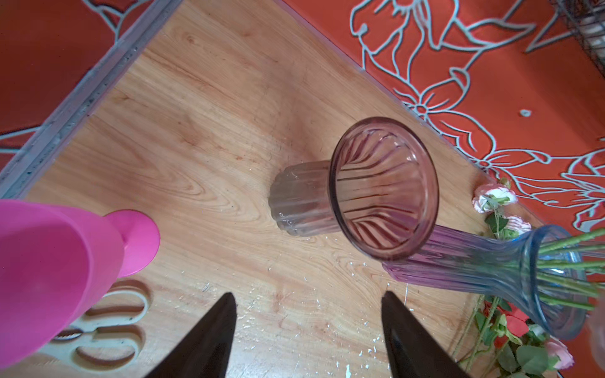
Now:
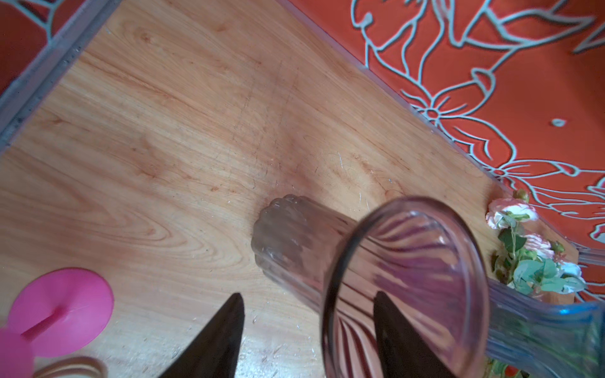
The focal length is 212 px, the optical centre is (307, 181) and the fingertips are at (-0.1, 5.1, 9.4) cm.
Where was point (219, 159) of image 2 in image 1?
[243, 135]
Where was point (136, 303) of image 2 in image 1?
[176, 243]
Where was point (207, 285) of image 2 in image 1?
[232, 234]
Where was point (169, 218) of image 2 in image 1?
[203, 178]
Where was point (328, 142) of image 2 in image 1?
[331, 127]
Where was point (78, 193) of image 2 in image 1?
[138, 153]
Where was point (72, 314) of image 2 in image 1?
[129, 245]
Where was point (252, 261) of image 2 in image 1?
[268, 219]
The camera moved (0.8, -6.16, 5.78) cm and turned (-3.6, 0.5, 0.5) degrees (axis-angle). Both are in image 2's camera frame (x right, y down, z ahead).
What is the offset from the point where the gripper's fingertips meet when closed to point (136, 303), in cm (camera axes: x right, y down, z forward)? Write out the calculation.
Same point in image 1: (176, 243)
Lens distortion: small
Without the rotation = (176, 243) rotated by (3.6, -0.5, -0.5) degrees = (176, 230)
Disparity in y = 230 - 303 = -73 px
Pixels from centre = 230 - 181 = 49 px
Depth = (focal length * move down - pixels from centre * move ahead) / disparity = (212 * (-6.16) - 49 * 5.78) / (-73) = (-1305.92 - 283.22) / (-73) = -1589.14 / (-73) = 21.8 cm
Right of the camera ≈ -17.7 cm
Down from the camera ≈ 11.8 cm
Offset = (right, down, depth) - fingertips = (-17.7, 11.8, 21.8) - (-0.1, 5.1, 9.4) = (-17.6, 6.7, 12.4) cm
Would closing now pinch that exact spot? no
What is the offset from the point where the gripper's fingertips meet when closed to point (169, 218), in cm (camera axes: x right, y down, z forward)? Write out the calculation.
Same point in image 1: (203, 178)
Lens distortion: small
Without the rotation = (203, 178) rotated by (3.6, -0.5, -0.5) degrees = (200, 166)
Disparity in y = 166 - 218 = -52 px
Pixels from centre = 166 - 181 = -15 px
Depth = (focal length * move down - pixels from centre * move ahead) / disparity = (212 * (-6.16) - (-15) * 5.78) / (-52) = (-1305.92 - (-86.7)) / (-52) = -1219.22 / (-52) = 23.4 cm
Right of the camera ≈ -15.3 cm
Down from the camera ≈ 3.8 cm
Offset = (right, down, depth) - fingertips = (-15.3, 3.8, 23.4) - (-0.1, 5.1, 9.4) = (-15.2, -1.3, 14.0) cm
Would closing now pinch that exact spot? no
